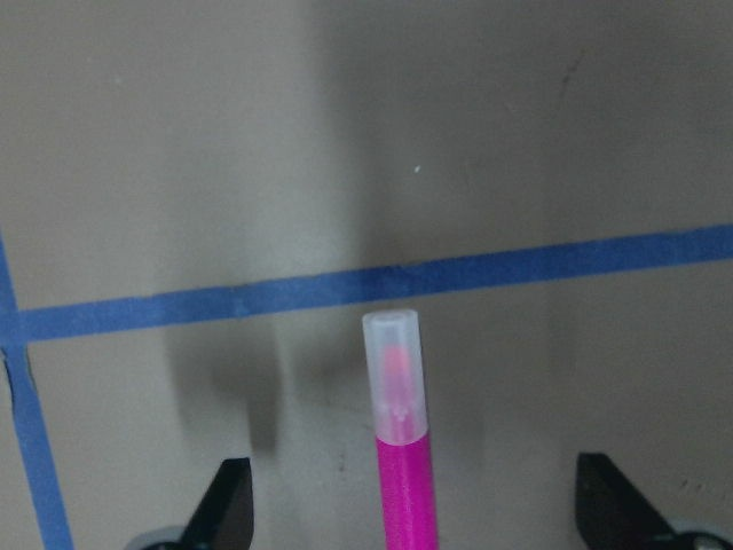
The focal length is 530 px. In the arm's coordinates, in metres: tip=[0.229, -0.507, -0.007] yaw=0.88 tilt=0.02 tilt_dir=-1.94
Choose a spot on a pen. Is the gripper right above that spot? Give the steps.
Pen: at (391, 331)
Going straight down, the gripper lands at: (410, 467)
Offset right in the picture ≈ -0.004 m
Offset up in the picture ≈ 0.043 m
Picture right, in the arm's axes = (cos(yaw), sin(yaw)) = (cos(0.88), sin(0.88)) = (0.637, 0.771)
Picture up, in the arm's axes = (-sin(yaw), cos(yaw)) = (-0.771, 0.637)
Move = offset right × picture right + offset up × picture up = -0.004 × (0.637, 0.771) + 0.043 × (-0.771, 0.637) = (-0.036, 0.024) m
Goal = tip + move = (0.229, -0.507) + (-0.036, 0.024) = (0.193, -0.483) m
Distance to move = √((-0.036)² + 0.024²) = 0.043 m
Lined up (within 0.02 m)? 0.043 ≥ 0.02, so no
